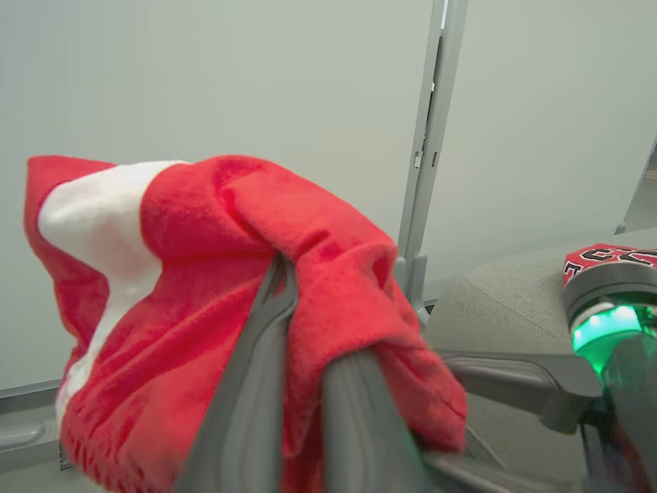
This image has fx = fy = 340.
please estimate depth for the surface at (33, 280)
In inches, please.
19.9
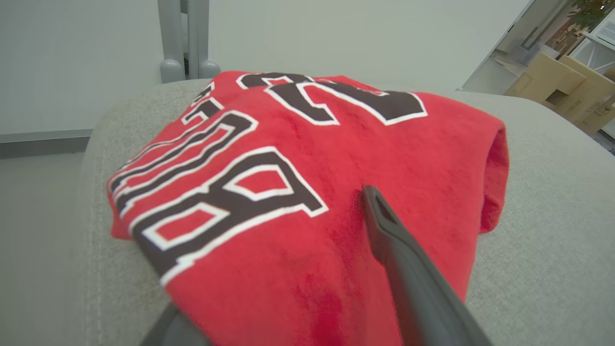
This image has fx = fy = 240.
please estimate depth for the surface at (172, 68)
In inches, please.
17.5
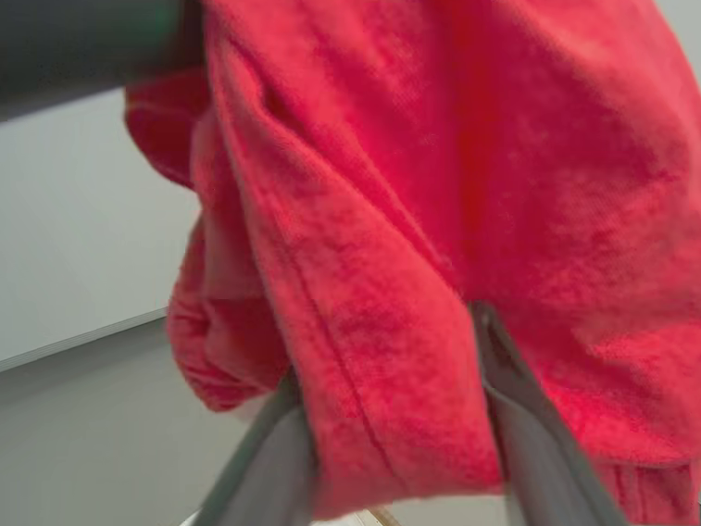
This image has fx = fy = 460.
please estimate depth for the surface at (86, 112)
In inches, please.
18.6
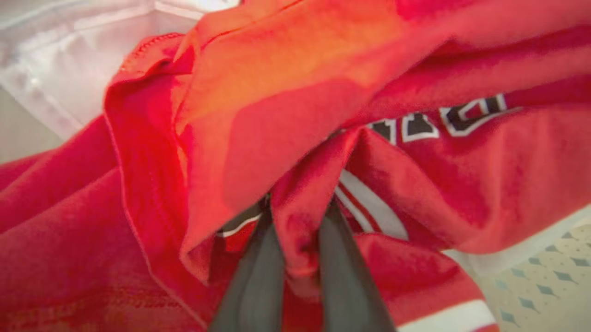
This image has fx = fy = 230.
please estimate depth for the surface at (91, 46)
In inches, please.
3.2
